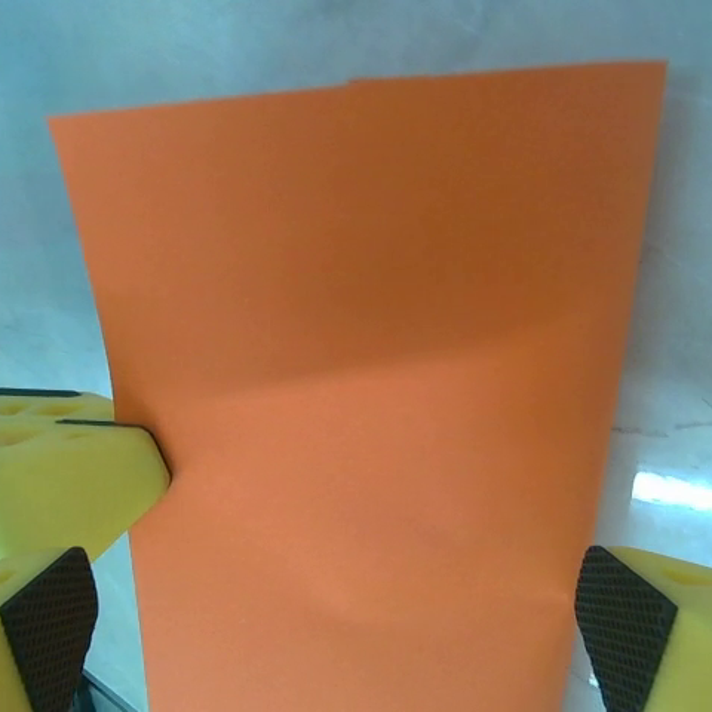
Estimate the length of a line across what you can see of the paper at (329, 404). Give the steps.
Real span ≈ 10.6 cm
Edges: (121, 420), (618, 384)
Span in the image = sqrt((618 - 121)^2 + (420 - 384)^2) = 498 px
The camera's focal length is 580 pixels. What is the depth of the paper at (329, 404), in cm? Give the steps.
Distance from the camera = focal length * real span / span in the image = 580 * 10.6 / 498 = 12.3 cm
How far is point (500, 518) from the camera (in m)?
0.13
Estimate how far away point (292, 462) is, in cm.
12.7
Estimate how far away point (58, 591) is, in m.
0.08
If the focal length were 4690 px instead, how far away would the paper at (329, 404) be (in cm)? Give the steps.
Distance from the camera = focal length * real span / span in the image = 4690 * 10.6 / 498 = 99.8 cm
